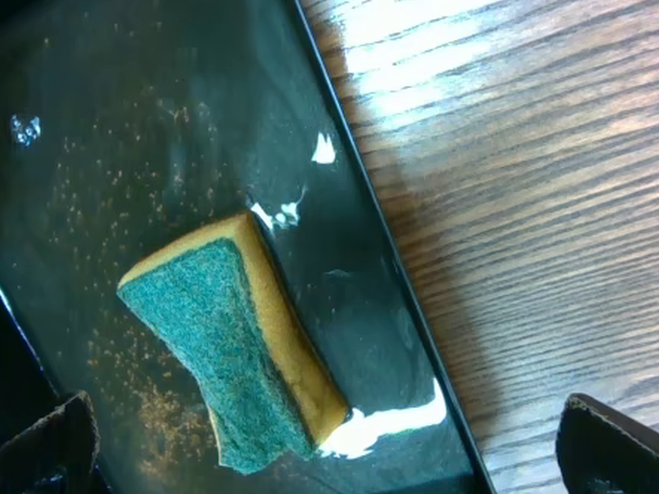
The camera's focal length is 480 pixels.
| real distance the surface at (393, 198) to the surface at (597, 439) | 0.115 m |
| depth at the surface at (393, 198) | 0.183 m |
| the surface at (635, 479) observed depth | 0.073 m |
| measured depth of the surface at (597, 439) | 0.083 m |
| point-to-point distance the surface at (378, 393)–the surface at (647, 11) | 0.168 m |
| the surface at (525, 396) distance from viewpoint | 0.196 m |
